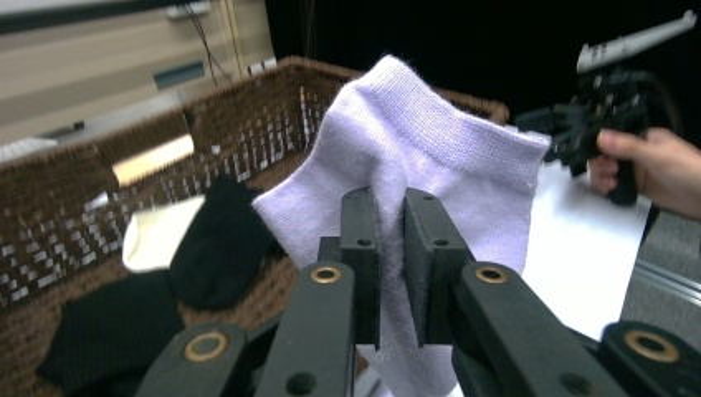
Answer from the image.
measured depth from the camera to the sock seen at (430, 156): 114 mm
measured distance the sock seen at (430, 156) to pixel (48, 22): 1143 mm
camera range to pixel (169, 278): 298 mm
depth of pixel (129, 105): 1405 mm
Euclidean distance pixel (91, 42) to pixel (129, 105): 246 mm
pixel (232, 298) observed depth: 284 mm
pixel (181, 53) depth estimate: 1463 mm
